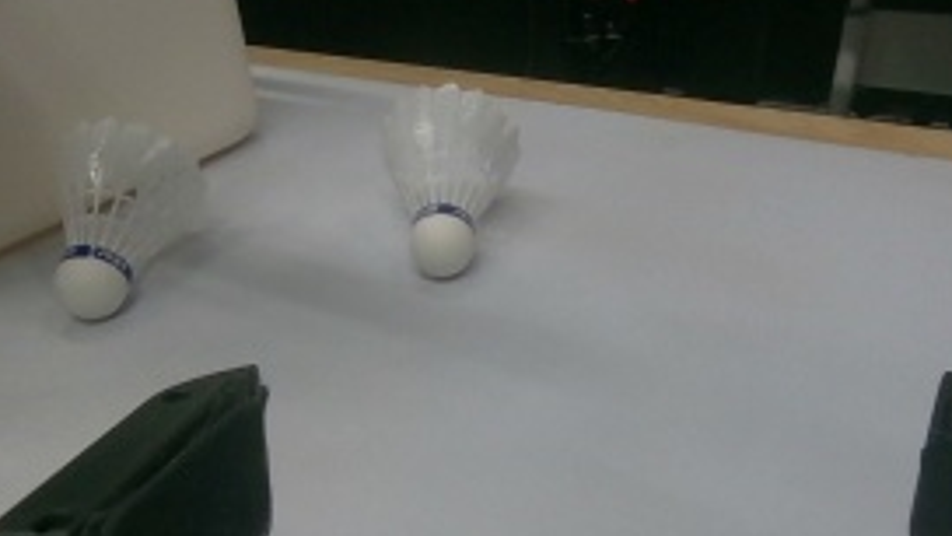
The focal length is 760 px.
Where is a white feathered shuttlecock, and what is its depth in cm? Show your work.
Pixel: (449, 131)
Edges: (393, 180), (505, 180)
Size in the image = 505 - 393 = 112 px
Physical size ~ 4.9 cm
Depth = focal length * physical size / size in the image = 760 * 4.9 / 112 = 33.3 cm
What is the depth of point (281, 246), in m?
0.341
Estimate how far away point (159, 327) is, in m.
0.295
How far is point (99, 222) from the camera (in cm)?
30.1
